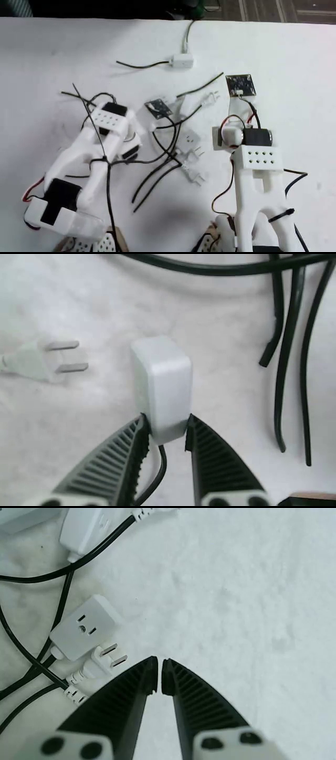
the surface at (x=222, y=384) distance from viewpoint = 0.128 meters
camera range to the loose two-prong plug near (x=39, y=359) = 0.115 meters
range the surface at (x=215, y=352) to the loose two-prong plug near (x=39, y=359) = 0.086 meters
camera depth of the white outlet block near (x=161, y=377) = 0.097 meters
the surface at (x=222, y=384) to the white outlet block near (x=161, y=377) dist = 0.045 meters
measured distance the surface at (x=326, y=392) to the surface at (x=22, y=377) = 0.162 meters
greater camera distance (the surface at (x=85, y=433), the surface at (x=228, y=308)) = the surface at (x=85, y=433)
depth of the surface at (x=22, y=377) = 0.120 meters
